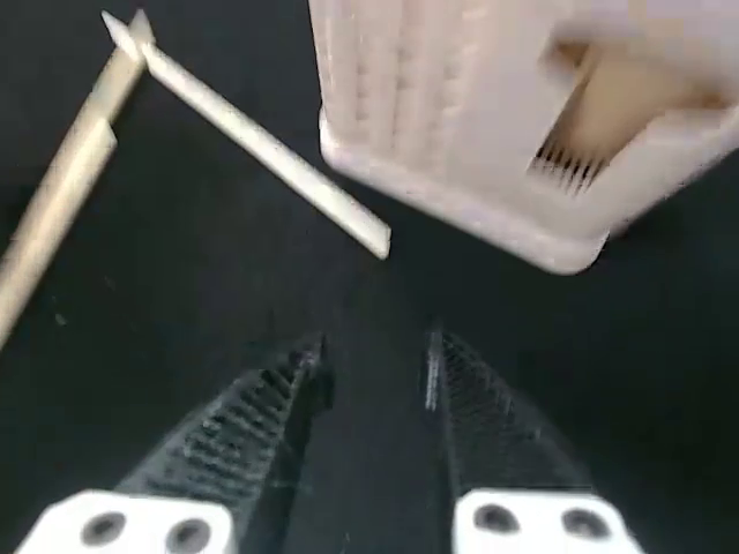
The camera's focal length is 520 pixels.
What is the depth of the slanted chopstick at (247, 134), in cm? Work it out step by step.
Real span ≈ 17.6 cm
Endpoints: (103, 21), (389, 246)
Span in pixels = sqrt((389 - 103)^2 + (246 - 21)^2) = 364 px
Depth = focal length * real span / span in pixels = 520 * 17.6 / 364 = 25.1 cm
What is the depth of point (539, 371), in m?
0.213
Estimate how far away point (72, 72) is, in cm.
24.6
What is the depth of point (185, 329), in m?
0.215
